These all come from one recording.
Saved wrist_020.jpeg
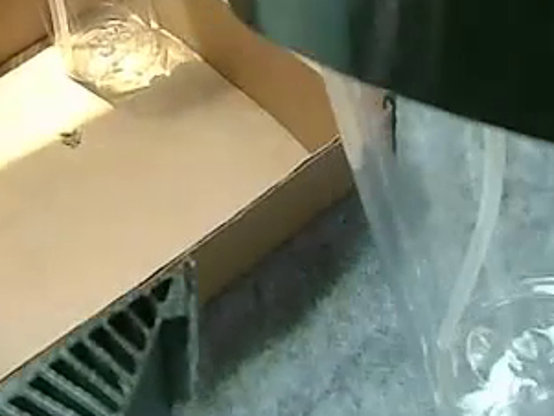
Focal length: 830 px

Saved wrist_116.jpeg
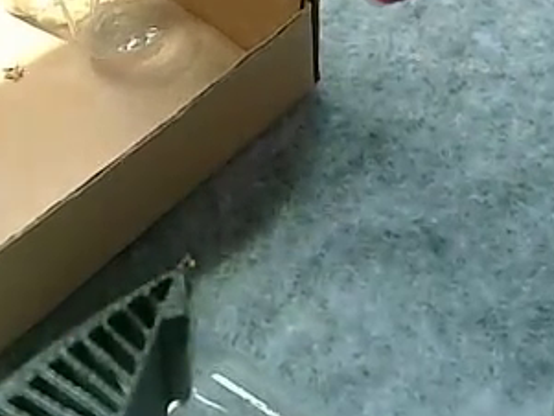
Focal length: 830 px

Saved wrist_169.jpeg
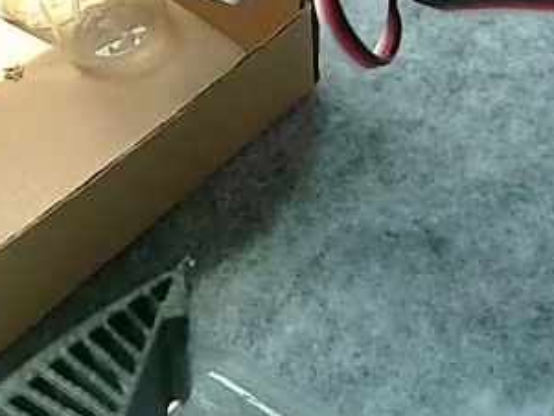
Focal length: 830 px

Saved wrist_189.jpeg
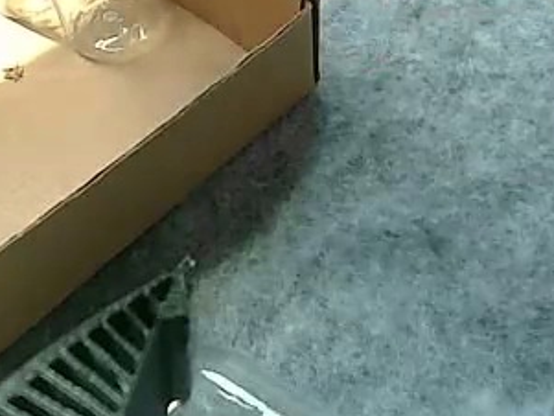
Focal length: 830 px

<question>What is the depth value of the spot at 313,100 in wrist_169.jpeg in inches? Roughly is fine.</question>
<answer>11 inches</answer>
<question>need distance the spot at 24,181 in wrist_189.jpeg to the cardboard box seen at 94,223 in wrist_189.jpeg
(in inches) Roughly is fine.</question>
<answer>2 inches</answer>
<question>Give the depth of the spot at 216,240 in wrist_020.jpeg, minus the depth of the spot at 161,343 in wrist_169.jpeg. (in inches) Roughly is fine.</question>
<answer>5 inches</answer>
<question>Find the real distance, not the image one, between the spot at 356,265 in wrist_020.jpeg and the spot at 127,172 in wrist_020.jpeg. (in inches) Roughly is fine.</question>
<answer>4 inches</answer>
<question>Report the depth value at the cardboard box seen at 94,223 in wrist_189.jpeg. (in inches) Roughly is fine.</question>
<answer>9 inches</answer>
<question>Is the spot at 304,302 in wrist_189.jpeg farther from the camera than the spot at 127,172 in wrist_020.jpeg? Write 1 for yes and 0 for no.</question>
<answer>0</answer>
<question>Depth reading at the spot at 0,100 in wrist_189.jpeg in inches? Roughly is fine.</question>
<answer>12 inches</answer>
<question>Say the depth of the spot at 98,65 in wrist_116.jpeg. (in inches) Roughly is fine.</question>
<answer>12 inches</answer>
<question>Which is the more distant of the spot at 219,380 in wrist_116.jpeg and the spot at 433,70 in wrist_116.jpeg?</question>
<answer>the spot at 433,70 in wrist_116.jpeg</answer>
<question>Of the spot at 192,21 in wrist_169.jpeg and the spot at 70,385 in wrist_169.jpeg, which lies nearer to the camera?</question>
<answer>the spot at 70,385 in wrist_169.jpeg</answer>
